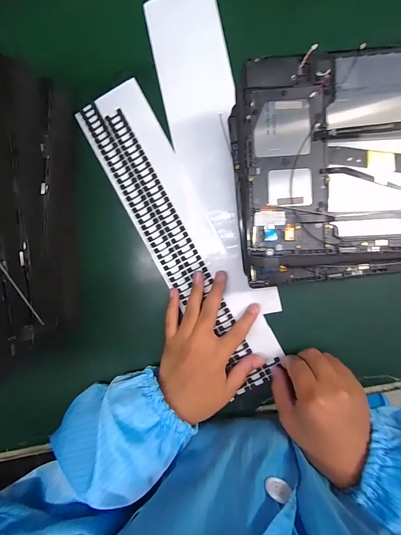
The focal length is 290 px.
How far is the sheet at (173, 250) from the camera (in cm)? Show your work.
Opposite edges: (103, 95), (261, 384)
True span: about 34.8 cm
Span in pixels = sqrt((261 - 103)^2 + (384 - 95)^2) = 329 px
Depth = focal length * true span / span in pixels = 290 * 34.8 / 329 = 30.7 cm
